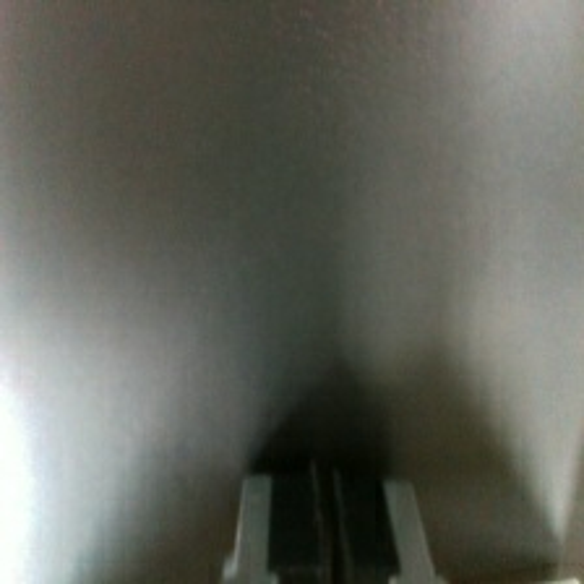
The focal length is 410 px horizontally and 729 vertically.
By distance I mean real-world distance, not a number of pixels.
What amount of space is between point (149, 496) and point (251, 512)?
0.024 metres

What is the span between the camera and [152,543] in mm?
81

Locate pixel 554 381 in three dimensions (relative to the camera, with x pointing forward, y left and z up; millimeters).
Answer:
(78, -49, -10)

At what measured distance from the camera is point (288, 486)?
7.2cm

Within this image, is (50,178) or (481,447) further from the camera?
(481,447)

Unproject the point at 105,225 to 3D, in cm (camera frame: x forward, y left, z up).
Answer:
(6.3, 2.9, 0.5)

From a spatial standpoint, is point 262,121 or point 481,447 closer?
point 262,121

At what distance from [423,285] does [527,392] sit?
0.026 metres

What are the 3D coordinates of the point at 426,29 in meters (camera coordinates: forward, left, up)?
(0.060, -0.019, 0.021)

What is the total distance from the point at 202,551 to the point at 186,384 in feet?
0.074

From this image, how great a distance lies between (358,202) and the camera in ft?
0.217

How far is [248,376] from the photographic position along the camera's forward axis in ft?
0.239

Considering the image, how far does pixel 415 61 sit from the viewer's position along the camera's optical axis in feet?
0.199

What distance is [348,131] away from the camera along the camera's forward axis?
0.063 m

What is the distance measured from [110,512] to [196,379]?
0.023 meters

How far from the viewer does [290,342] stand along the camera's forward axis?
0.072 meters

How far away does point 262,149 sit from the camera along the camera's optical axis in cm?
6.3

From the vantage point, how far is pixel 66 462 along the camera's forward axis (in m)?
0.074

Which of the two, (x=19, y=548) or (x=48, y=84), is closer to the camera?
(x=48, y=84)

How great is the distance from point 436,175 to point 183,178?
4.0 cm
